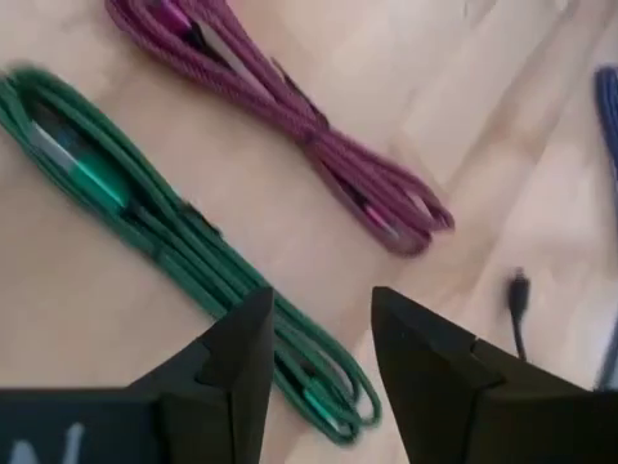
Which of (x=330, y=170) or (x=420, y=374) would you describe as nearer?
(x=420, y=374)

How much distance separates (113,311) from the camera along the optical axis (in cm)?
12.8

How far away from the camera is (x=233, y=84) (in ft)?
0.480

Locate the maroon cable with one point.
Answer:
[285, 129]

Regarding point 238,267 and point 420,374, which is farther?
point 238,267

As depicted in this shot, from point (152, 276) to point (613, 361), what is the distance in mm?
343

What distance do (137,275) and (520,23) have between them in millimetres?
279

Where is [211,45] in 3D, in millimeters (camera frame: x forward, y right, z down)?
(143, -34, -64)

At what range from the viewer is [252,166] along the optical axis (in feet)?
0.522

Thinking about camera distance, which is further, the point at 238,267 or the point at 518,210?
the point at 518,210

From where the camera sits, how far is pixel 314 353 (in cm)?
16.0

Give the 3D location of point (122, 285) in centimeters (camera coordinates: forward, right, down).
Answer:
(13.0, -6.0, 1.7)

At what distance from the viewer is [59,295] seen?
0.394 feet

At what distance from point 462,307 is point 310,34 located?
155 millimetres

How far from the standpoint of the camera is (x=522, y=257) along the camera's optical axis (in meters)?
0.258

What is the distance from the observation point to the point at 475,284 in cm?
23.1

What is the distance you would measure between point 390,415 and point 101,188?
15.6 centimetres

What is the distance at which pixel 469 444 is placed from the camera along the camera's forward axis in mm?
63
